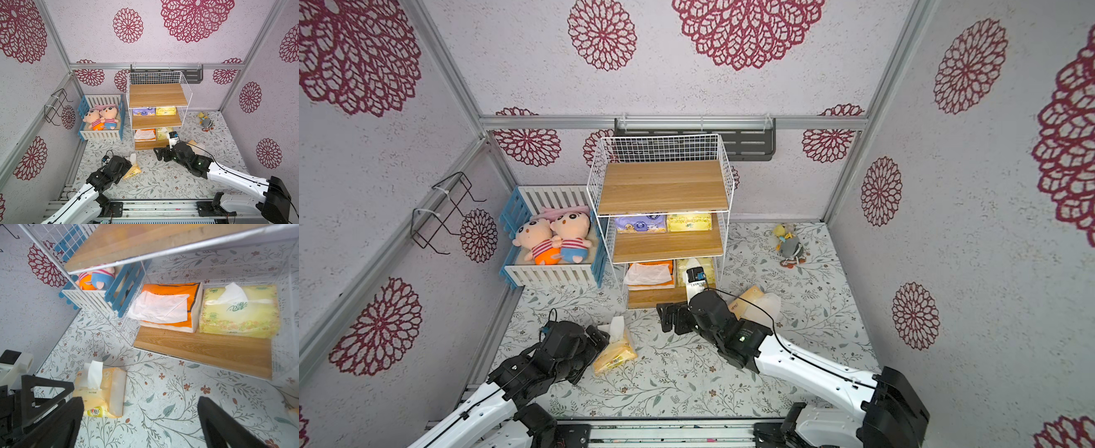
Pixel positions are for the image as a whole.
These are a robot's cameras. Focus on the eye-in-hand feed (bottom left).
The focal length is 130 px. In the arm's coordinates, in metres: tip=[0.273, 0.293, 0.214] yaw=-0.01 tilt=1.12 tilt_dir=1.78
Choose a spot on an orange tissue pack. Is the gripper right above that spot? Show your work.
Orange tissue pack: at (173, 289)
Spot straight below the gripper: (181, 419)
Gap right in the picture ≈ 0.038 m (measured in the arm's xy plane; from this camera angle, the point appears left of the landing spot)
Gap up in the picture ≈ 0.248 m
Picture right, in the arm's axes = (cos(yaw), sin(yaw)) = (cos(-0.01), sin(-0.01)) = (1.000, -0.010)
Picture up, in the arm's axes = (-sin(yaw), cos(yaw)) = (0.010, 1.000)
Move = gap right × picture right + gap up × picture up = 0.038 × (1.000, -0.010) + 0.248 × (0.010, 1.000) = (0.040, 0.248) m
Target = tip + move = (0.273, 0.293) + (0.040, 0.248) = (0.313, 0.541) m
Distance to move = √(0.040² + 0.248²) = 0.251 m
Lined up (within 0.02 m)? 0.251 ≥ 0.02, so no
